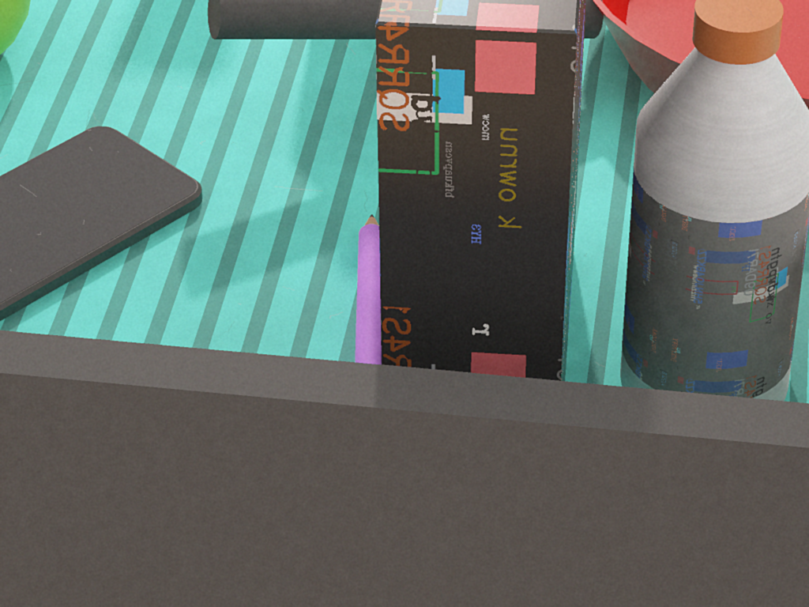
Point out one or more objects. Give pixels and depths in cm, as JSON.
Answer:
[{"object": "pen", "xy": [368, 295], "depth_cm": 95.3}, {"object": "bottle", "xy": [719, 214], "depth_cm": 84.1}]

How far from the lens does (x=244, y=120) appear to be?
1.064 m

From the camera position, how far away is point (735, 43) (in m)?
0.816

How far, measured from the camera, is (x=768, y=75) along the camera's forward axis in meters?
0.830

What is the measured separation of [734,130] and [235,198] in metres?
0.266

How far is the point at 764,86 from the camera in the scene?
829mm

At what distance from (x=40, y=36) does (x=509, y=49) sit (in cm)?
44.0

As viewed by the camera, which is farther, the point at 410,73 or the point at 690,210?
the point at 690,210

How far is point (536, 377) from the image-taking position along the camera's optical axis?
2.651 feet

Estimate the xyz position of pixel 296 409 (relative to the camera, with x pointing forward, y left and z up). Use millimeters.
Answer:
(745, 33, -32)

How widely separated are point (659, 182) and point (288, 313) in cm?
18.3

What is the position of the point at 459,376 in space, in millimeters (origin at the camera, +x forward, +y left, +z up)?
(751, -17, -23)

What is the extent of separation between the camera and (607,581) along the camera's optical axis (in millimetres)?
773

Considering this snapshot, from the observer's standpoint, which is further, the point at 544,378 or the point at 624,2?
the point at 624,2

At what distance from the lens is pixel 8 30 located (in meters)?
1.069

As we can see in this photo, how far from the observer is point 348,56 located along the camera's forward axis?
3.617 feet

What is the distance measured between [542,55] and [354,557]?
0.575ft

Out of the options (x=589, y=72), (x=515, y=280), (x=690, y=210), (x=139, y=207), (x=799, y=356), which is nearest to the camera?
(x=515, y=280)
